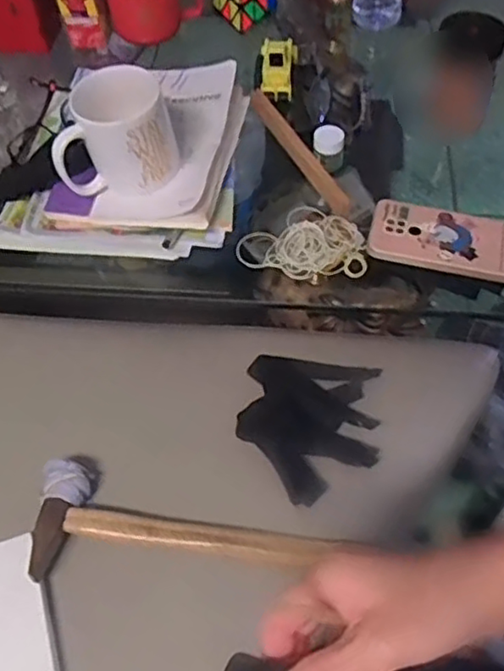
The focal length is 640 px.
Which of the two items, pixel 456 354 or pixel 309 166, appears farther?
pixel 309 166

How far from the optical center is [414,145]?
136.3 centimetres

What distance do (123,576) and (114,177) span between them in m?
0.412

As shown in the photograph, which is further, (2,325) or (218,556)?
(2,325)

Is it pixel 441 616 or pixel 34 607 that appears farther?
pixel 34 607

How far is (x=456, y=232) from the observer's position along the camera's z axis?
63.9 centimetres

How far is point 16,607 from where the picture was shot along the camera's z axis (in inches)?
19.83

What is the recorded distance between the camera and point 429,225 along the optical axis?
2.120ft

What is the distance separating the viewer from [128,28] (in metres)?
0.910

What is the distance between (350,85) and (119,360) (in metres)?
0.726

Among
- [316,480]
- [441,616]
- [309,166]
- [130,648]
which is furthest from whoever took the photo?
[309,166]

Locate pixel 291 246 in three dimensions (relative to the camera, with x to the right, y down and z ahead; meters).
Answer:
(0.042, -0.089, 0.661)

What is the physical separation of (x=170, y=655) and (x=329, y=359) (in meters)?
0.314

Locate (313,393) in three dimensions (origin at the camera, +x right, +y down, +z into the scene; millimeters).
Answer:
(61, 58, 616)

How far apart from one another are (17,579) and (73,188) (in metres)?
0.384

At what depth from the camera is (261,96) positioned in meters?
0.817

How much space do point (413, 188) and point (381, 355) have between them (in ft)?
2.669

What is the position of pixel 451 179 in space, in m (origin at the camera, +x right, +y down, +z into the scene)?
(0.417, -0.321, 1.341)

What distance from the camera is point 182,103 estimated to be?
783 mm

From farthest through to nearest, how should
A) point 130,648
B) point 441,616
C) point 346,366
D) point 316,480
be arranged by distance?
point 346,366
point 316,480
point 130,648
point 441,616

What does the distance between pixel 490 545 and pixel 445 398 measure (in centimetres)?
35.2

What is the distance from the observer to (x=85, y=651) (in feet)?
1.583

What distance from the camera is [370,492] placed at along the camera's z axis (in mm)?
563
